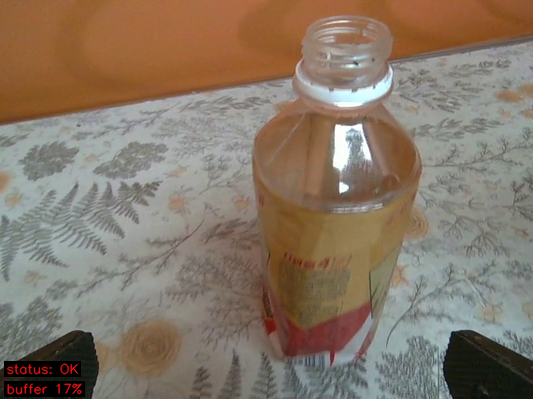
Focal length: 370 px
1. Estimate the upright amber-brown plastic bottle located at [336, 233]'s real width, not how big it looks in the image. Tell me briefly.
The upright amber-brown plastic bottle located at [336, 233]: about 60 mm.
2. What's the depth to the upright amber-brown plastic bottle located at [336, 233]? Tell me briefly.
Looks like 130 mm.
